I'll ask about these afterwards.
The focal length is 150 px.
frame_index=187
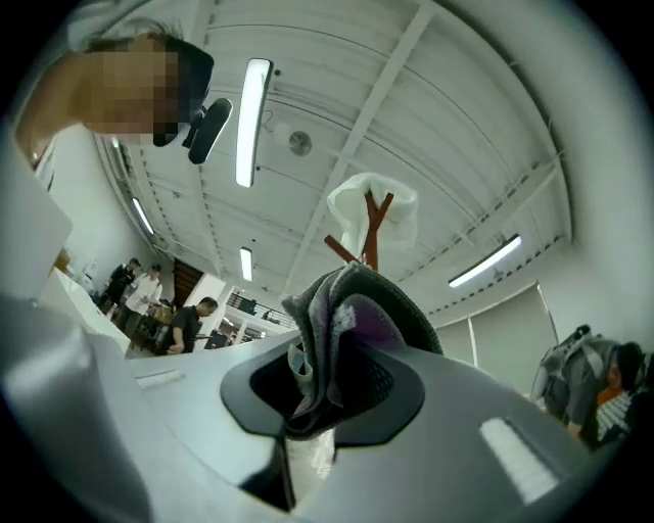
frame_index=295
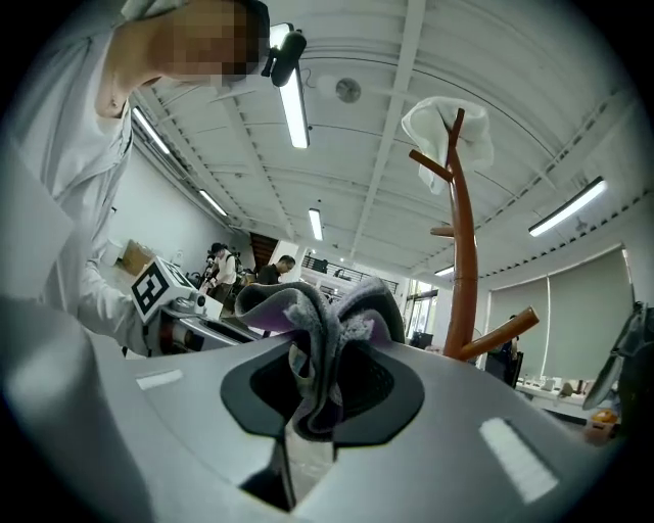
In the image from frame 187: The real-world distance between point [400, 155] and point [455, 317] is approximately 11.9 feet.
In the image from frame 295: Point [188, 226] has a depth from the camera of 12.1 feet.
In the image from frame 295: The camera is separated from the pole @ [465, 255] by 0.5 feet.
